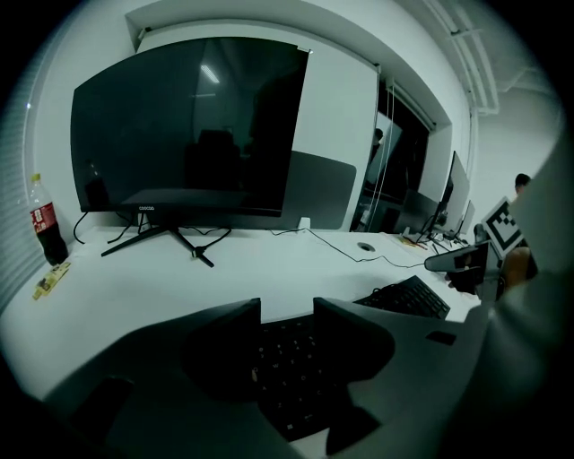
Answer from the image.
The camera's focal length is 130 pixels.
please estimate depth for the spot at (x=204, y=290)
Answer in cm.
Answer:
19.9 centimetres
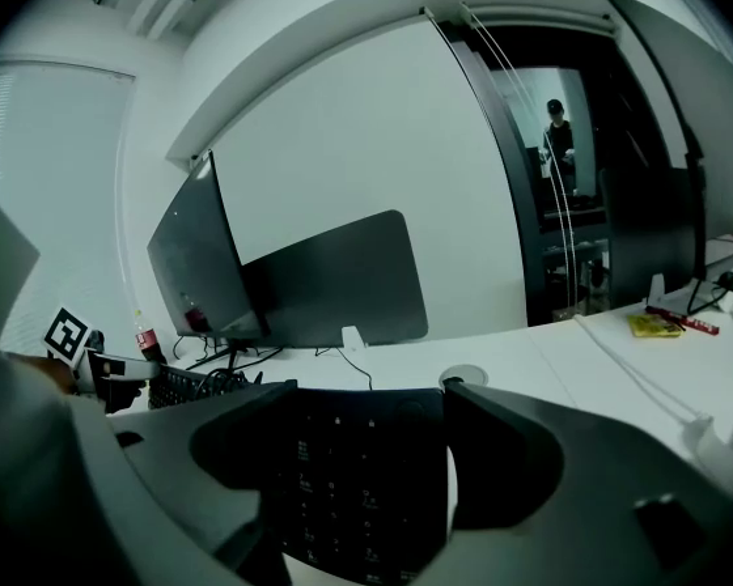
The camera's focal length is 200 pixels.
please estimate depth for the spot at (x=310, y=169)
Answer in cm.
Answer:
55.9 centimetres
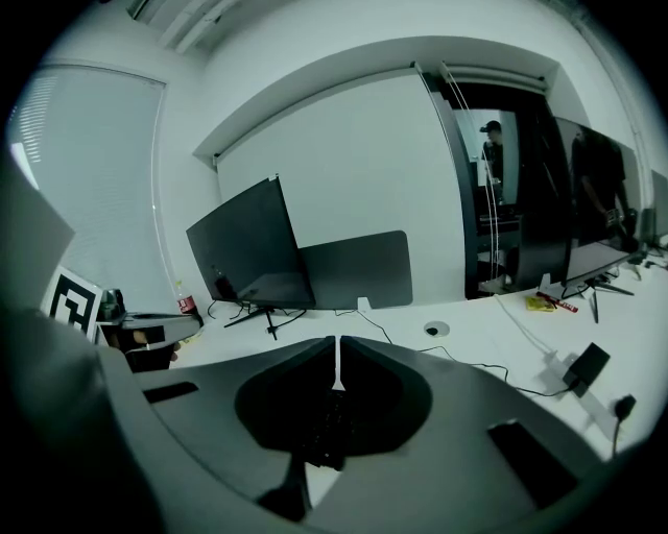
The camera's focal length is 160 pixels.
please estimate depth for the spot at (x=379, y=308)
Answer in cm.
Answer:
50.3 centimetres
